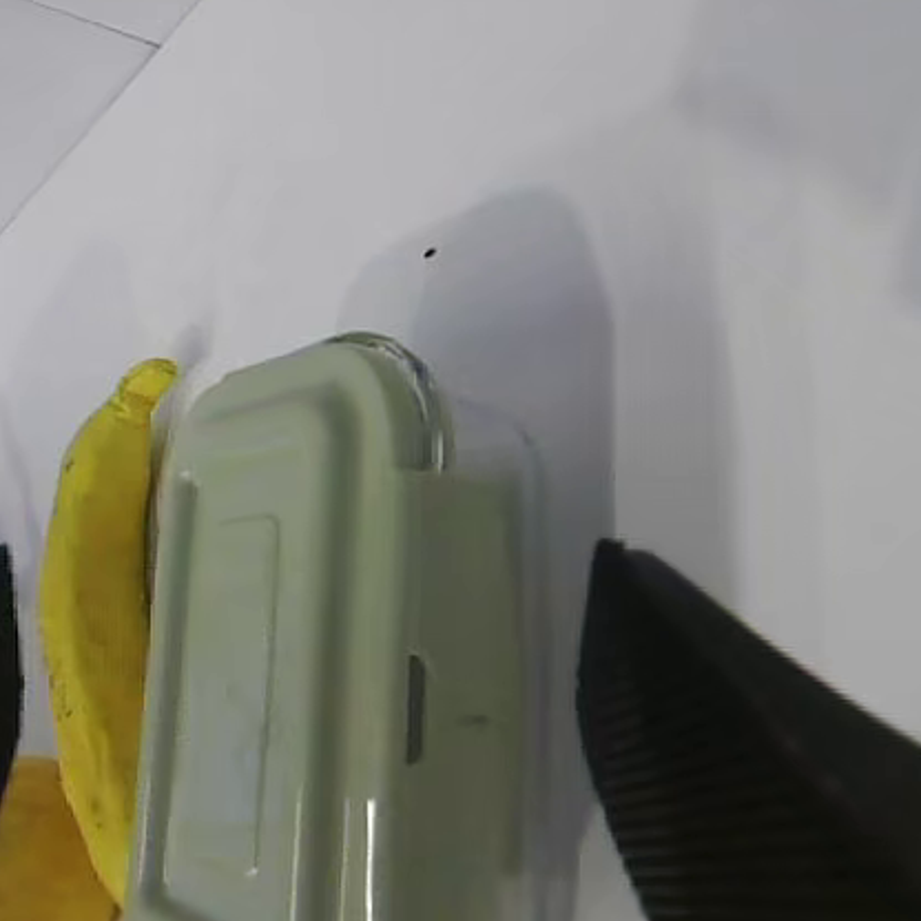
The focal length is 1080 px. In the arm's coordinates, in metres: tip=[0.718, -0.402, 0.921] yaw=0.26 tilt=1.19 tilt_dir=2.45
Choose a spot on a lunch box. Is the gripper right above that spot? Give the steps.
Lunch box: pixel (324, 694)
Where the gripper would land: (838, 695)
Error right in the image ≈ -0.067 m
Error up in the image ≈ 0.004 m
Image right, in the arm's axes = (cos(yaw), sin(yaw)) = (cos(0.26), sin(0.26)) = (0.966, 0.257)
Image up, in the arm's axes = (-sin(yaw), cos(yaw)) = (-0.257, 0.966)
Move = error right × image right + error up × image up = -0.067 × (0.966, 0.257) + 0.004 × (-0.257, 0.966) = (-0.066, -0.013) m
Target = tip + move = (0.718, -0.402) + (-0.066, -0.013) = (0.652, -0.415) m
Distance to move = √((-0.066)² + (-0.013)²) = 0.067 m
Lined up (within 0.02 m)? 0.067 ≥ 0.02, so no
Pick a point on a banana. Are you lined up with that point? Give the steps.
Banana: pixel (98, 605)
Where the gripper would land: (838, 695)
Error right in the image ≈ -0.256 m
Error up in the image ≈ 0.065 m
Image right, in the arm's axes = (cos(yaw), sin(yaw)) = (cos(0.26), sin(0.26)) = (0.966, 0.257)
Image up, in the arm's axes = (-sin(yaw), cos(yaw)) = (-0.257, 0.966)
Move = error right × image right + error up × image up = -0.256 × (0.966, 0.257) + 0.065 × (-0.257, 0.966) = (-0.264, -0.003) m
Target = tip + move = (0.718, -0.402) + (-0.264, -0.003) = (0.454, -0.405) m
Distance to move = √((-0.264)² + (-0.003)²) = 0.264 m
Lined up (within 0.02 m)? 0.264 ≥ 0.02, so no
